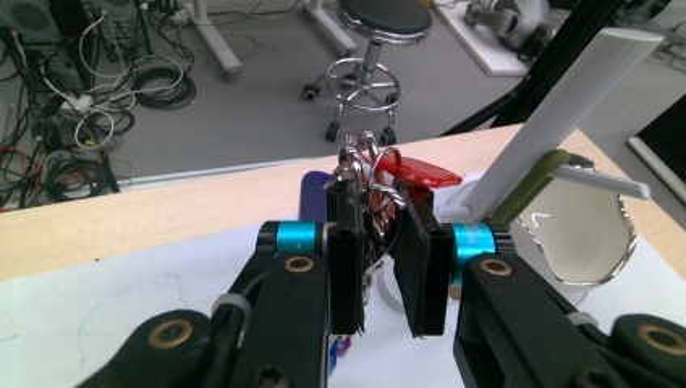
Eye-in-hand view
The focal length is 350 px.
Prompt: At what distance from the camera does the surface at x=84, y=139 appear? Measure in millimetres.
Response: 1121 millimetres

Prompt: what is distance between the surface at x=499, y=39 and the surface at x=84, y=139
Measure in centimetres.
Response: 211.4 centimetres

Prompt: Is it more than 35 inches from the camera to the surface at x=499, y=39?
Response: yes

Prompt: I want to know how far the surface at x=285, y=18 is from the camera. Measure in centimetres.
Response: 181.6 centimetres

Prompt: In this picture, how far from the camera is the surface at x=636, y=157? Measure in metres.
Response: 1.649 metres

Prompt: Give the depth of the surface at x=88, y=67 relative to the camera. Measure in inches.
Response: 48.9 inches

